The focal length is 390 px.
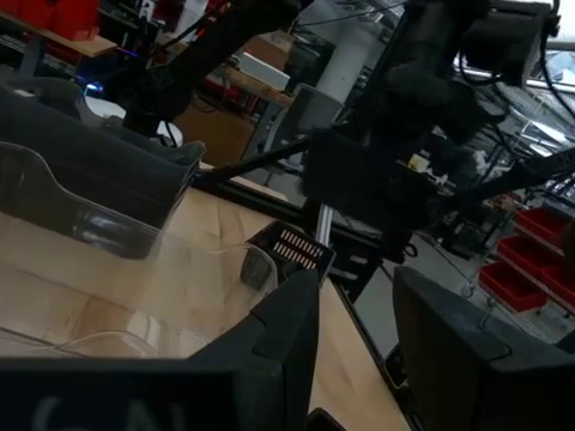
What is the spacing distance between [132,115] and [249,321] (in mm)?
675

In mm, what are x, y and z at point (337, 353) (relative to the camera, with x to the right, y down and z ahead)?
(62, 171, 474)

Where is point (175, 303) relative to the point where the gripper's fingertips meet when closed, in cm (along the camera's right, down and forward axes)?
(-13.8, 7.3, 31.5)

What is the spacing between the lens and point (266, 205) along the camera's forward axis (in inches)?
30.99

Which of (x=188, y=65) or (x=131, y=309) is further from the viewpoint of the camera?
(x=188, y=65)

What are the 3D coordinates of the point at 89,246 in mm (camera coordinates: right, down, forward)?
(-216, 34, 447)

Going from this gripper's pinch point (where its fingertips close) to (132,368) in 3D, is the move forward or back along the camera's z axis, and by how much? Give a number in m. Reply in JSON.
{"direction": "back", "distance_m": 0.073}

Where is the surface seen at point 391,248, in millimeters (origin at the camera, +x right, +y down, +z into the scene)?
(247, 78, 900)

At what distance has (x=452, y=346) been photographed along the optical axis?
67 millimetres

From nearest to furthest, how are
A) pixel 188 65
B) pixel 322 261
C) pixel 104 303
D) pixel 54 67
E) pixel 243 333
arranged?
pixel 243 333
pixel 104 303
pixel 322 261
pixel 188 65
pixel 54 67

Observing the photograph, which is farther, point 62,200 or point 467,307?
point 62,200

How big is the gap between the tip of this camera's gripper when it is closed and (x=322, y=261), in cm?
37.4

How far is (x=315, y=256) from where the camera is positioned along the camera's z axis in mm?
485

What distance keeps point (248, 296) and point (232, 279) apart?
0.04m

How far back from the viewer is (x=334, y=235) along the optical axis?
32.01 inches

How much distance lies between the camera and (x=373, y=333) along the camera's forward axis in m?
0.59

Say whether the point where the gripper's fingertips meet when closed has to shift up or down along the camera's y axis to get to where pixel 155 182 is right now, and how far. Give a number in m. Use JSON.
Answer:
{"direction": "up", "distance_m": 0.054}

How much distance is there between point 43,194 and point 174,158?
15.9cm

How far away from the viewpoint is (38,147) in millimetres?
404

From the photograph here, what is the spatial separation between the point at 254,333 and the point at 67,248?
16.76 inches

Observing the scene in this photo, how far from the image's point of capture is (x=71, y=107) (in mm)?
520

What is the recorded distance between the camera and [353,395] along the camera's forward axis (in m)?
0.41

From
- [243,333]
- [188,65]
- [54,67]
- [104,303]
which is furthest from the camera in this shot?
[54,67]

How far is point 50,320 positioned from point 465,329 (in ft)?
1.17

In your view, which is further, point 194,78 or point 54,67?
point 54,67

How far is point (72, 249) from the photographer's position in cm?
42.9

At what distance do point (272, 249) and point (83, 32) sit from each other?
2.61 metres
